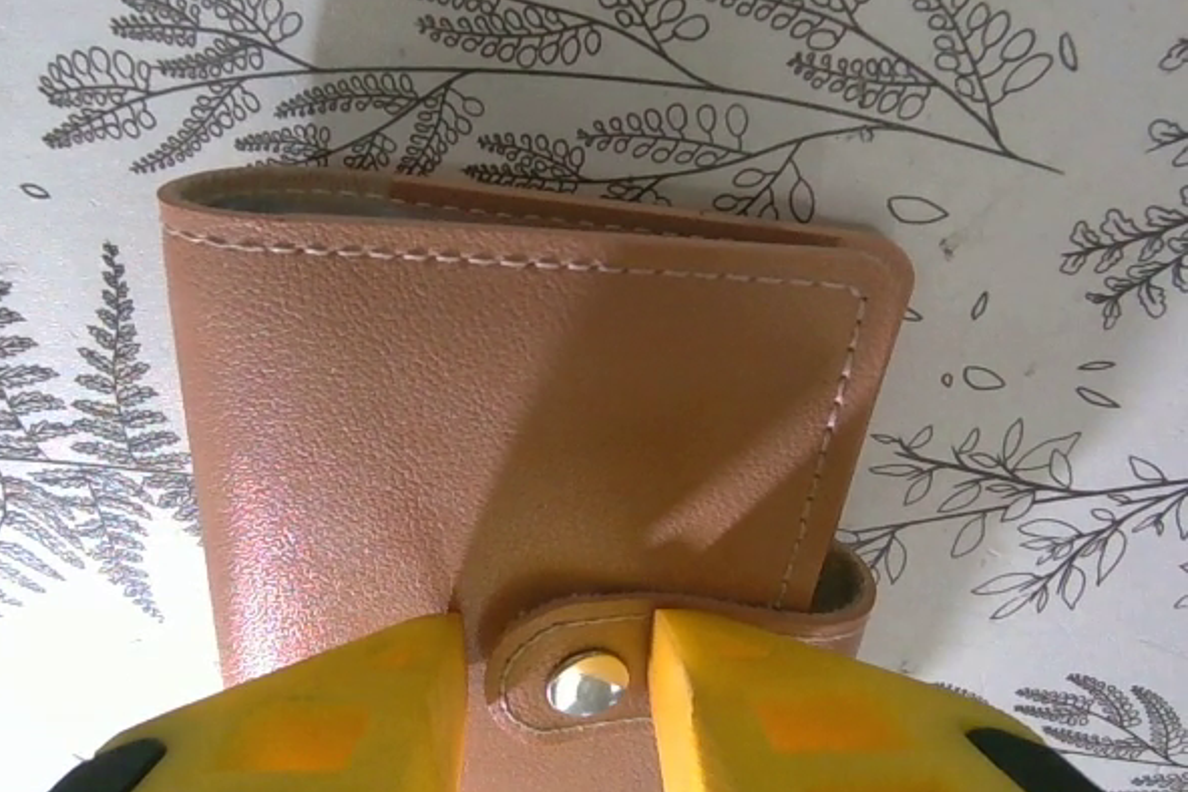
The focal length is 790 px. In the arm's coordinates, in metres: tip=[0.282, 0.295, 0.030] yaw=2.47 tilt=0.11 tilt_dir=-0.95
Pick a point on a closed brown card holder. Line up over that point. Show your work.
Closed brown card holder: at (505, 374)
Spot straight below the gripper: (560, 650)
Gap right in the image ≈ -0.005 m
Gap up in the image ≈ 0.037 m
Image right, in the arm's axes = (cos(yaw), sin(yaw)) = (cos(2.47), sin(2.47)) = (-0.783, 0.622)
Image up, in the arm's axes = (-sin(yaw), cos(yaw)) = (-0.622, -0.783)
Move = gap right · image right + gap up · image up = -0.005 · (-0.783, 0.622) + 0.037 · (-0.622, -0.783) = (-0.019, -0.032) m
Goal = tip + move = (0.282, 0.295) + (-0.019, -0.032) = (0.263, 0.263) m
Distance to move = √((-0.019)² + (-0.032)²) = 0.037 m
Lined up before moving (within 0.02 m)? 0.037 ≥ 0.02, so no
